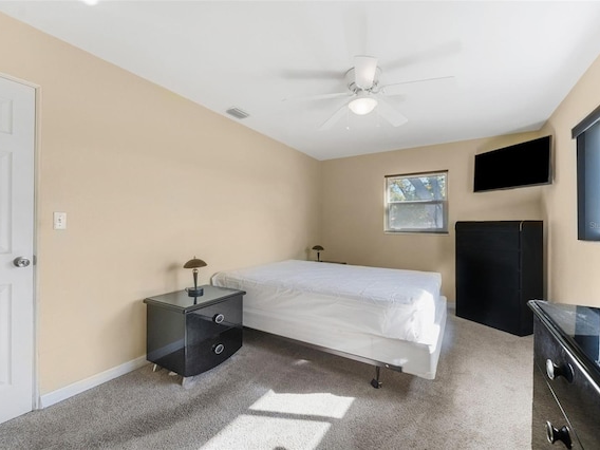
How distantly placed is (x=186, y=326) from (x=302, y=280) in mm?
1089

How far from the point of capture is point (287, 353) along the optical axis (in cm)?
262

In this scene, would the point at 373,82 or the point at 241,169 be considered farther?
the point at 241,169

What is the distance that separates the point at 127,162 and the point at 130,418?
1858 millimetres

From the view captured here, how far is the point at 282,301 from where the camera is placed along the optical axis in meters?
2.54

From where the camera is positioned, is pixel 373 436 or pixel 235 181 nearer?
pixel 373 436

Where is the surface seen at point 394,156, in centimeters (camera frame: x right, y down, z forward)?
(152, -111, 454)

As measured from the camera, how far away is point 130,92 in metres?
2.26

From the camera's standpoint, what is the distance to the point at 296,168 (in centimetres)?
458

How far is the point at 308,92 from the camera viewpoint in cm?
259

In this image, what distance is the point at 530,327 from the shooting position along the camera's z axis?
317 centimetres

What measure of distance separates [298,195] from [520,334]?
10.9ft

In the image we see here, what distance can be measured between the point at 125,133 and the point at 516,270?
13.8 ft

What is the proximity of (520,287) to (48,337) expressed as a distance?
14.4ft

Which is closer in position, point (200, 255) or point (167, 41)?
point (167, 41)

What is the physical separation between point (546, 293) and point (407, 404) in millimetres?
2648

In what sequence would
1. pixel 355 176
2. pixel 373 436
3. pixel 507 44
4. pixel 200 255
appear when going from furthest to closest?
pixel 355 176 > pixel 200 255 > pixel 507 44 > pixel 373 436

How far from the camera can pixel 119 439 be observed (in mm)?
1518

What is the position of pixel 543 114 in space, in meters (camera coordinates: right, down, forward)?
(2.66, -1.21, 3.13)

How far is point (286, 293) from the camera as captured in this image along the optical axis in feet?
8.26

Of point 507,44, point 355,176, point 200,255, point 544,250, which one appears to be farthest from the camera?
point 355,176

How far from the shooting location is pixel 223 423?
1684 millimetres

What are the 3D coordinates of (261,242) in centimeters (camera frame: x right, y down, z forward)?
(-54, 24, 379)
